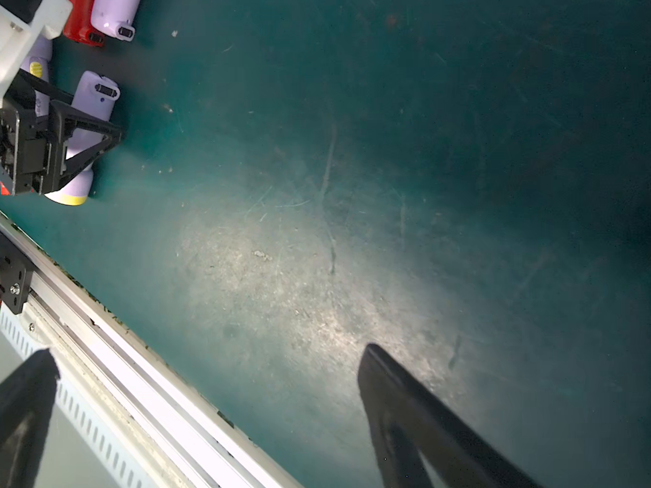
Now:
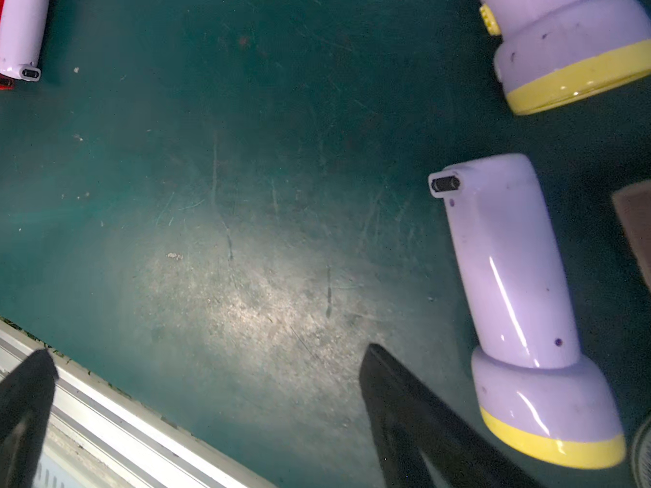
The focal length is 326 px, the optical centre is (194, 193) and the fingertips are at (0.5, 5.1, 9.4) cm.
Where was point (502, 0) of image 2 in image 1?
out of view
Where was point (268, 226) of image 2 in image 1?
[387, 247]
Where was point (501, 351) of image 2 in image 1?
out of view
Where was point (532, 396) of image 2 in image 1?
out of view
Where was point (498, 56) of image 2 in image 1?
out of view
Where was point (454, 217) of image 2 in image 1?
out of view
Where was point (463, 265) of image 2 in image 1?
out of view
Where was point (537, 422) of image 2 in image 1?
out of view
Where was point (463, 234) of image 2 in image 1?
out of view
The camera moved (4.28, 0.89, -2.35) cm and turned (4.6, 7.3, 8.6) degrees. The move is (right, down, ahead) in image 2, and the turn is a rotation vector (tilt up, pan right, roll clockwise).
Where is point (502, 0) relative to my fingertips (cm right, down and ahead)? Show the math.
Match in image 1: out of view, so can't triangulate
Estimated depth ≈ 15.0 cm
Right of the camera ≈ 14.3 cm
Down from the camera ≈ -8.3 cm
Offset = (right, down, depth) − fingertips = (14.3, -8.3, 15.0) − (0.5, 5.1, 9.4) = (13.8, -13.4, 5.6) cm
Between the fingers? no
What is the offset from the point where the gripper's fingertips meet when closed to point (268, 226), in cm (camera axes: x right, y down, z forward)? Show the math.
Match in image 1: (387, 247)
Lens distortion: small
With the camera's turn undone = (387, 247) rotated by (-4.6, -7.3, -8.6) degrees = (344, 245)
Shift in x = 344 − 268 = 76 px
Pixels from centre = 344 − 194 = 150 px
Depth = (focal length × move right − pixels from centre × move ahead) ÷ shift = (326 × 4.28 − 150 × (-2.35)) ÷ 76 = (1395.28 − (-352.5)) ÷ 76 = 1747.78 ÷ 76 = 23.0 cm
Right of the camera = (x − centre x) × depth ÷ focal length = (268 − 194) × 23.0 ÷ 326 = 5.2 cm
Down from the camera = (y − centre y) × depth ÷ focal length = (226 − 193) × 23.0 ÷ 326 = 2.3 cm
Offset = (right, down, depth) − fingertips = (5.2, 2.3, 23.0) − (0.5, 5.1, 9.4) = (4.7, -2.8, 13.6) cm
Between the fingers? no
